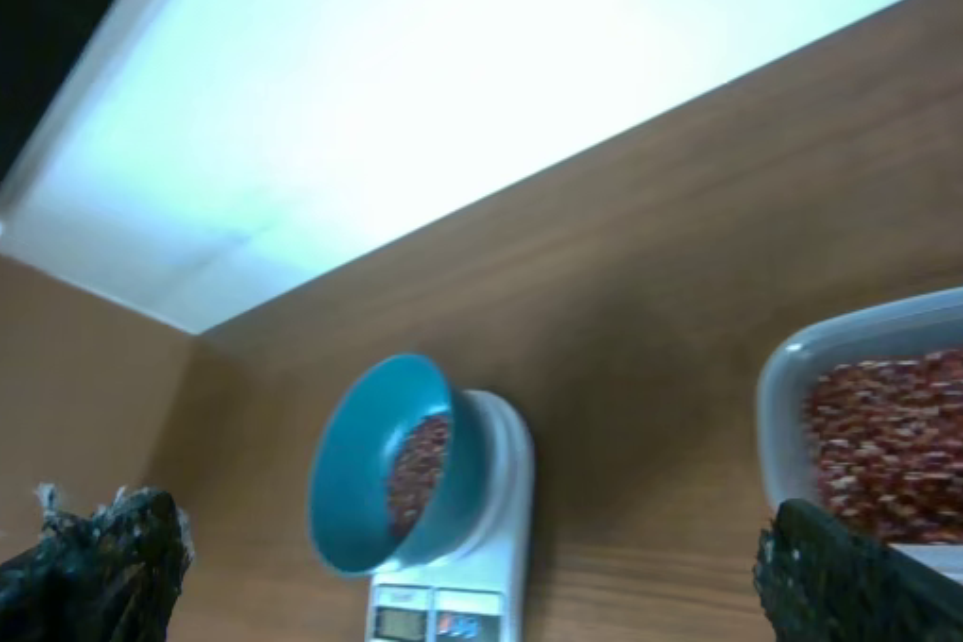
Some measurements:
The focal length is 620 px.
Please estimate how far the blue bowl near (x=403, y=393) lies ahead of the gripper tips along its pointing axis. Report lengths in centimetres. -> 37.6 centimeters
As viewed from the wrist camera, by how much is the white scale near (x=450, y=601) above or below the gripper's line? Report lengths in centimetres. -> down by 32.2 centimeters
Left of the end effector or right of it, where's the blue bowl? -> left
Please report the left/right offset of the white scale from the gripper. Report lengths in centimetres. -> left by 2.4 centimeters
